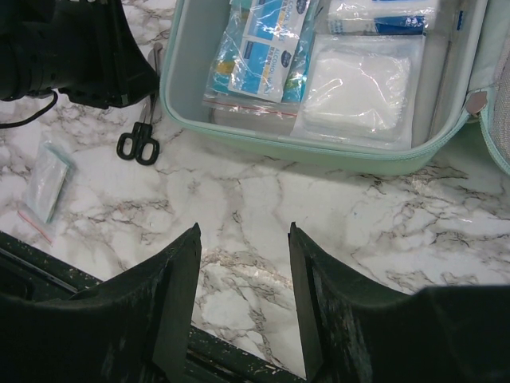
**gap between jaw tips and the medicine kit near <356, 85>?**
17.6 cm

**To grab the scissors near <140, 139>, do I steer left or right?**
left

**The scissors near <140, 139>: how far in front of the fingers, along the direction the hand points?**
20.6 cm

